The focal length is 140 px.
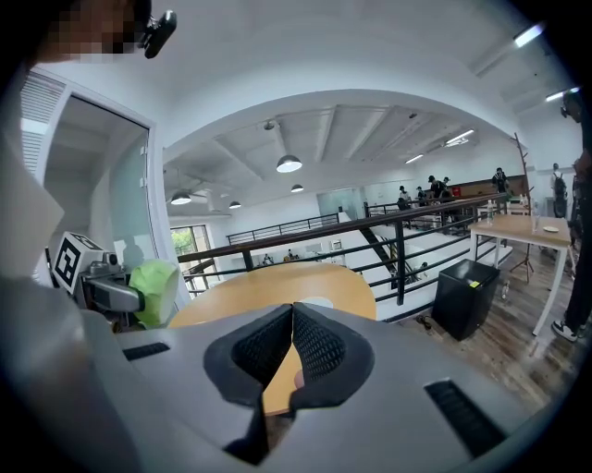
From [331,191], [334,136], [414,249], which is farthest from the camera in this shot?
[331,191]

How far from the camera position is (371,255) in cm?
384.9

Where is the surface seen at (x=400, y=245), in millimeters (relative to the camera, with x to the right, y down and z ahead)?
(934, 124, 1066)

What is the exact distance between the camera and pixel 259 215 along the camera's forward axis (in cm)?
705.6

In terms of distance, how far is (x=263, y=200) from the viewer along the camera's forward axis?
7.003 meters

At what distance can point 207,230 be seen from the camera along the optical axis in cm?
618.6

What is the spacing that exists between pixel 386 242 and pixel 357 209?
22.331 ft

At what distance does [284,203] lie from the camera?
706.6cm

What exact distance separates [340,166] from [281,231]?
4.546m

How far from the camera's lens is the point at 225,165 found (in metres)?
4.510

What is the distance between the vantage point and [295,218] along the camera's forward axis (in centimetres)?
707.4

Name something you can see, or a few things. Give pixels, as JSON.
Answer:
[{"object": "dish", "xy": [317, 301]}, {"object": "cabbage", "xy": [154, 289]}]

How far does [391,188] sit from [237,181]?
8.172 m

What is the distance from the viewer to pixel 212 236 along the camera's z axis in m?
6.204

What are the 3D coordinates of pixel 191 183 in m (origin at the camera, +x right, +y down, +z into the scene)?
(-3.829, -1.786, 4.329)

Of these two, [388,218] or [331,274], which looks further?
[388,218]

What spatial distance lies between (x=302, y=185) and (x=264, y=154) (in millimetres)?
2702

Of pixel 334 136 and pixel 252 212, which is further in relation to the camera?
pixel 252 212
